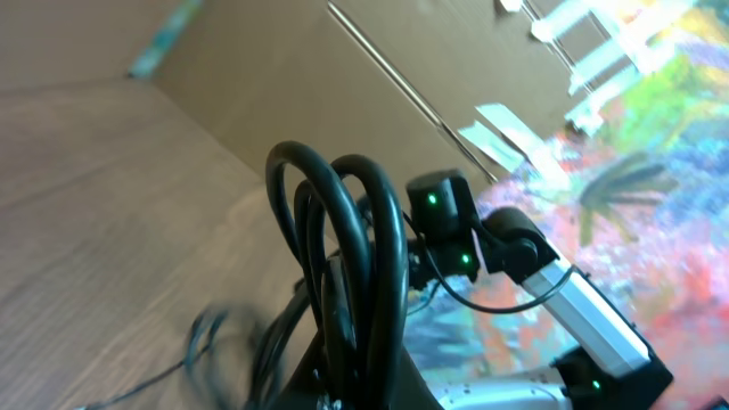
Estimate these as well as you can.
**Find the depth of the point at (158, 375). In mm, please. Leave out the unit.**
464

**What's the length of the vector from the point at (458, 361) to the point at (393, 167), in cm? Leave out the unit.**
72.8

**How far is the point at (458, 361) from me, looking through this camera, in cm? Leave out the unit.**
125.4

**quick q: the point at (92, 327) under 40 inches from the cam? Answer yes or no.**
Yes

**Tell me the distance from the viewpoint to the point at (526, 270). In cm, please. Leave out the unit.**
41.3

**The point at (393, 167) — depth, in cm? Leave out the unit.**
97.9

